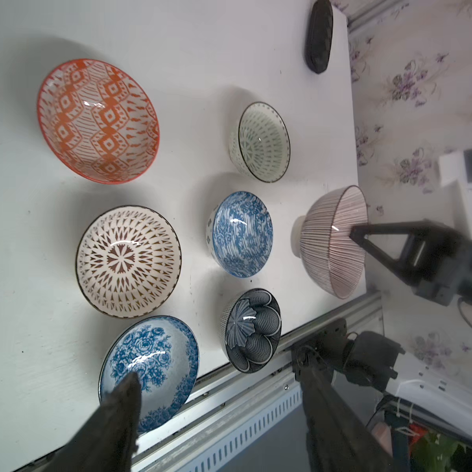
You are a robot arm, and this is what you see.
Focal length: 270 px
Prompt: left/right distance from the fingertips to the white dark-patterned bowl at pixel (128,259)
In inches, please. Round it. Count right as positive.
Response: -5

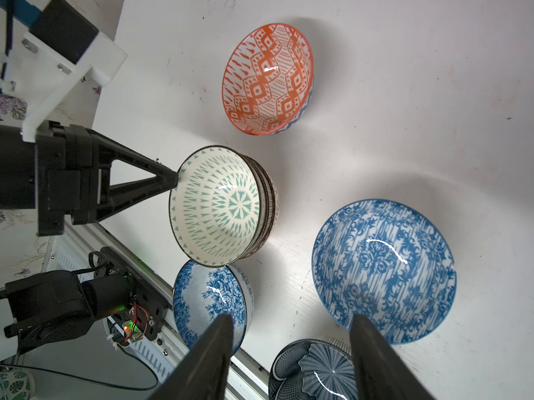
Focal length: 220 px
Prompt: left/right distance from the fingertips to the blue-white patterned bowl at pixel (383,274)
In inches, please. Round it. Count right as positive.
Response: +4

